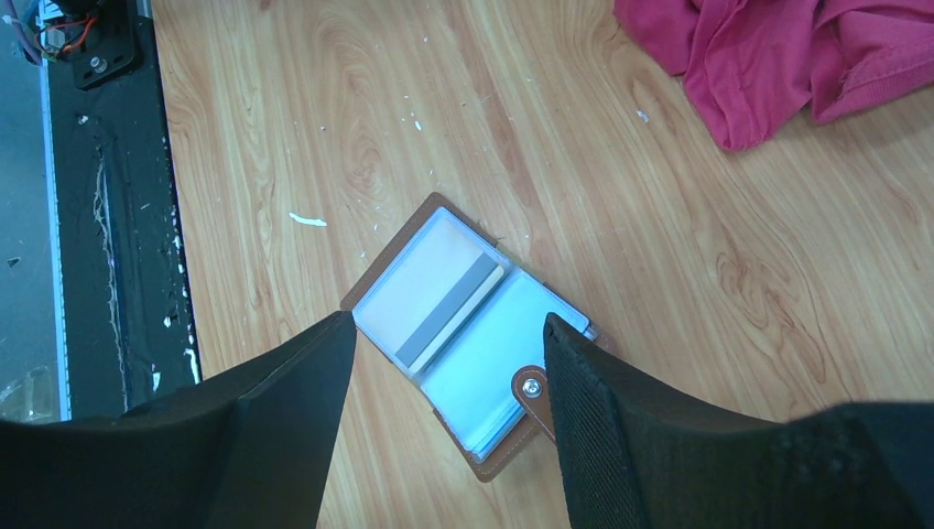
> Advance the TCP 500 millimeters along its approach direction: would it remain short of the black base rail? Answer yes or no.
No
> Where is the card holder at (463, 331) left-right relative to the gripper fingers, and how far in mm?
Right: 6 millimeters
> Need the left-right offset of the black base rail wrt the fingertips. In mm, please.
Left: 302 millimeters
